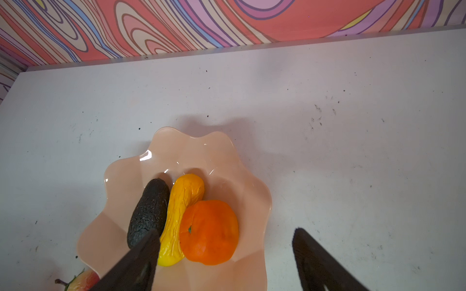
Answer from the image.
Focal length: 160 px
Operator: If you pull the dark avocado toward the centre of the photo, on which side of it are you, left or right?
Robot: right
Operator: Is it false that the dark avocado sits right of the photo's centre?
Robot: yes
